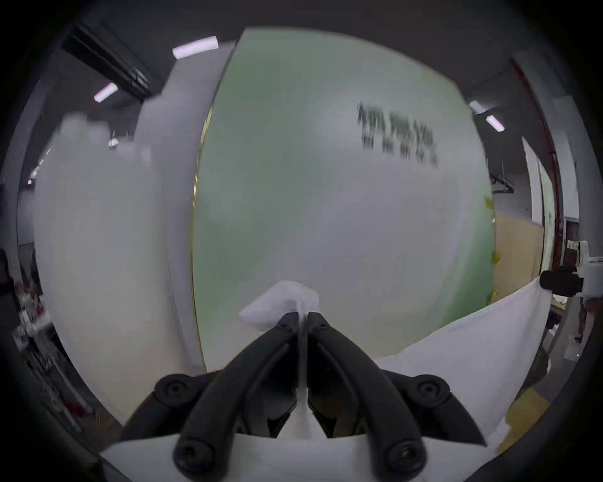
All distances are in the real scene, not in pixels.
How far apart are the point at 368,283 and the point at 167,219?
0.523 m

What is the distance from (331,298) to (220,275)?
0.277 meters

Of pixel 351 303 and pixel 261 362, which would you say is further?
pixel 351 303

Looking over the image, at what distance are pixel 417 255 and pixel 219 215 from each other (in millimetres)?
564

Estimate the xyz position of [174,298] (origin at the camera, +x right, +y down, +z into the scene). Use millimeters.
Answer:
(-292, 130, 329)

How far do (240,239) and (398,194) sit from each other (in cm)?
44.7

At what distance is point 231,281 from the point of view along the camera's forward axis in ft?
1.261

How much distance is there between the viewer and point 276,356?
0.068 m

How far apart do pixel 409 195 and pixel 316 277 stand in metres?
0.371

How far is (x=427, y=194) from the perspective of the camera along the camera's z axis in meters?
0.485

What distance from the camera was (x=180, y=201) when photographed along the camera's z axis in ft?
1.102

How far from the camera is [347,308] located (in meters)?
0.452

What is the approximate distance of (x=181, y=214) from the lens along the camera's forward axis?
1.106ft

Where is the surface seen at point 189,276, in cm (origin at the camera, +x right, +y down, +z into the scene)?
(-25.4, 7.9, 34.8)

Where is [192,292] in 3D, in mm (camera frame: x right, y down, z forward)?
(-251, 116, 352)

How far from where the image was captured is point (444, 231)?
1.640 ft

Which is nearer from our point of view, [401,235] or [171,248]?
[171,248]

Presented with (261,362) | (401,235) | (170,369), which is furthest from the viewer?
(401,235)

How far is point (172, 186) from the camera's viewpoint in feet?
1.066

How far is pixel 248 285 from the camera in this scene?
15.59 inches

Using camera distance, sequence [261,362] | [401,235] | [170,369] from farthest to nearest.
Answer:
1. [401,235]
2. [170,369]
3. [261,362]

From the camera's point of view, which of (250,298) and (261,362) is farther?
(250,298)

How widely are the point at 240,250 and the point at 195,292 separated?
5.78 inches
